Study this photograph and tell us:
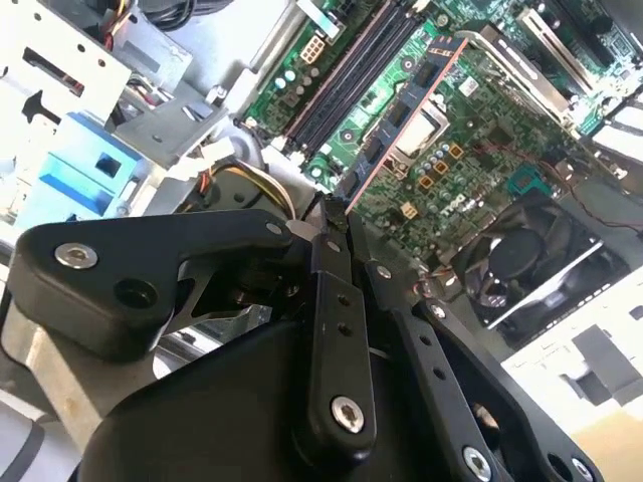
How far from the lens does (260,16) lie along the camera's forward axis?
319 millimetres

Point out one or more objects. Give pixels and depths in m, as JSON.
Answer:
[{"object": "motherboard", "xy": [481, 165], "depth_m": 0.361}]

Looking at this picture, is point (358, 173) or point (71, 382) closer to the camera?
point (71, 382)

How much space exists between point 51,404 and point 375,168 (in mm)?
129

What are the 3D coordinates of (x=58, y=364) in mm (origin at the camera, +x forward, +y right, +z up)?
(64, -43, -20)

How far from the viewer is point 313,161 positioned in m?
0.361

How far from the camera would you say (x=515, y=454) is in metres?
0.080

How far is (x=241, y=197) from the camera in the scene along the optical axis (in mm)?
389

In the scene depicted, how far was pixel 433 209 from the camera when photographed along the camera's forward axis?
1.230 ft

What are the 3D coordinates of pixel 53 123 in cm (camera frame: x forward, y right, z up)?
(20.3, -13.8, 6.1)

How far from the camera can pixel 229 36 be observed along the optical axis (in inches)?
12.86

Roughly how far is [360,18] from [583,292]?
0.250 metres

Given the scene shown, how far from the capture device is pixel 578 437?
0.570 metres

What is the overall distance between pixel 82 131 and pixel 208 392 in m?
0.184

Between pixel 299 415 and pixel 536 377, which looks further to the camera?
pixel 536 377

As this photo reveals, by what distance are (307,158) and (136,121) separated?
6.01 inches

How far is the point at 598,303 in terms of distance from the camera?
0.798 ft

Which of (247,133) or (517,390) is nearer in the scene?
(517,390)
